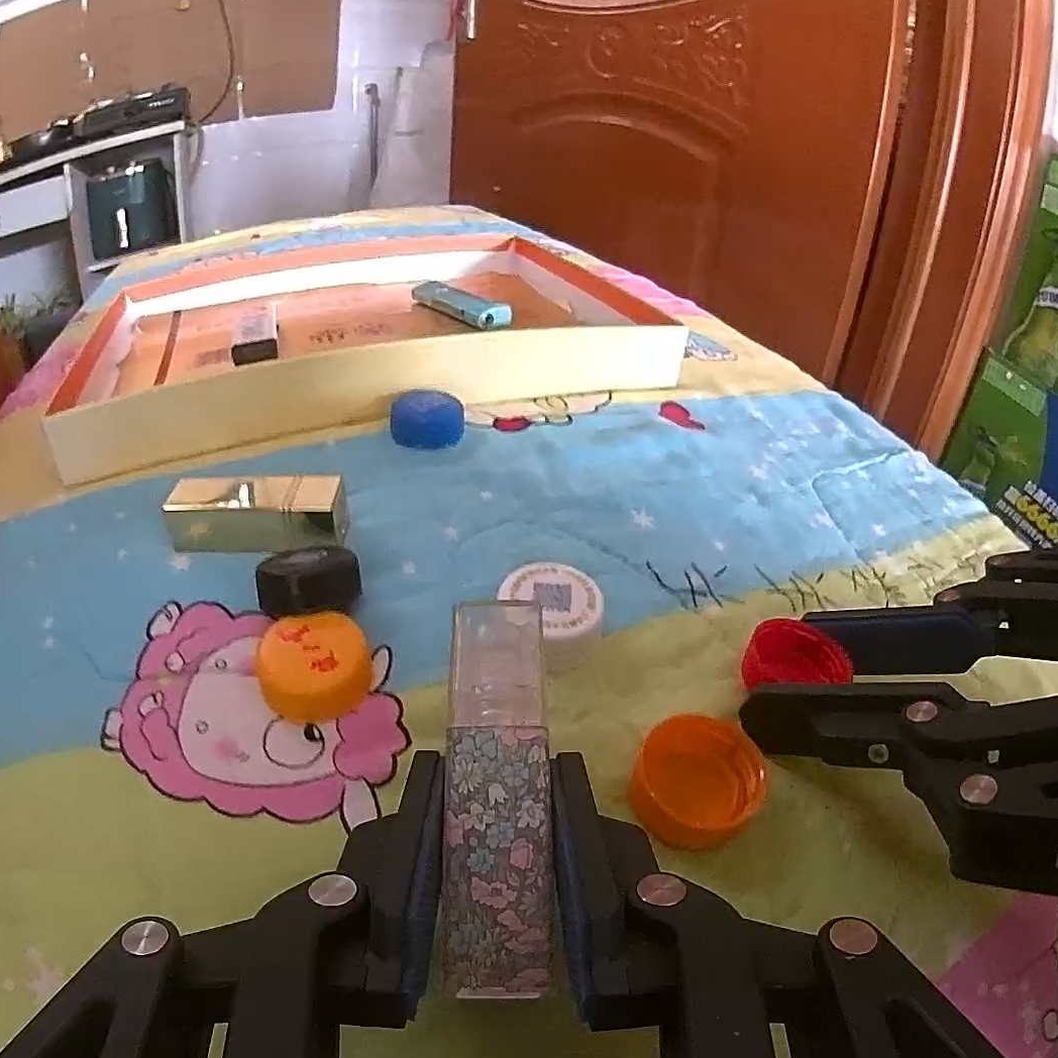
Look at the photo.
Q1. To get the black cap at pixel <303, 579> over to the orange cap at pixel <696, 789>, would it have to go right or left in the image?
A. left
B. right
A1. B

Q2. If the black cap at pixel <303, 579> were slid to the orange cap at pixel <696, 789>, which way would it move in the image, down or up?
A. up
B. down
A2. B

